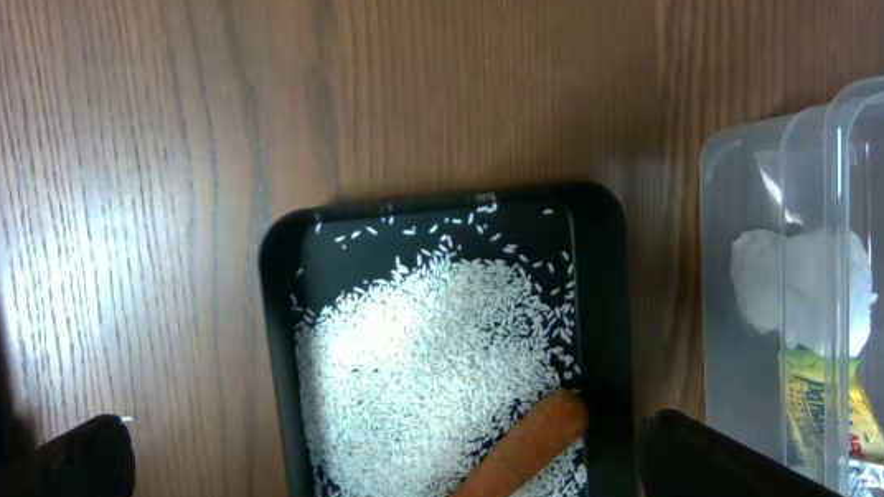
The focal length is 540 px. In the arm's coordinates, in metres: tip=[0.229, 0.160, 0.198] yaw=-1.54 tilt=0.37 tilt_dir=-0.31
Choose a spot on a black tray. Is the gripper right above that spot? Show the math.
Black tray: at (296, 248)
Going straight down, the gripper lands at: (331, 274)
Offset right in the picture: about -0.020 m
Offset up in the picture: about 0.014 m
Picture right, in the arm's axes = (cos(yaw), sin(yaw)) = (cos(-1.54), sin(-1.54)) = (0.031, -1.000)
Picture up, in the arm's axes = (-sin(yaw), cos(yaw)) = (1.000, 0.031)
Move = offset right * picture right + offset up * picture up = -0.020 * (0.031, -1.000) + 0.014 * (1.000, 0.031) = (0.013, 0.020) m
Target = tip + move = (0.229, 0.160) + (0.013, 0.020) = (0.242, 0.180) m
Distance to move = sqrt(0.013^2 + 0.020^2) = 0.024 m
Lined up (within 0.02 m)? 0.024 >= 0.02, so no
